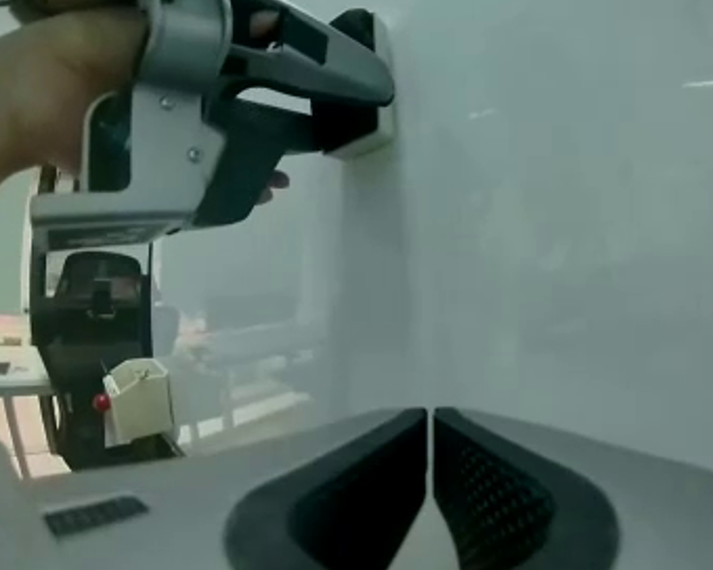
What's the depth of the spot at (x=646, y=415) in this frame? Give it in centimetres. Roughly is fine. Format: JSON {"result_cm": 11}
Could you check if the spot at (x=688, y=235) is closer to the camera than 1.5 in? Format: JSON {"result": false}
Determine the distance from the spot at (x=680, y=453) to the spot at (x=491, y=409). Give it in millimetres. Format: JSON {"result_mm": 101}
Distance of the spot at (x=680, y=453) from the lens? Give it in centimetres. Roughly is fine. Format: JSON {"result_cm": 9}
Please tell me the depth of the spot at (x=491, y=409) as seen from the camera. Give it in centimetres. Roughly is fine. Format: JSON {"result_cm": 16}
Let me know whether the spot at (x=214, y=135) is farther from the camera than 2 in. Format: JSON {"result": true}
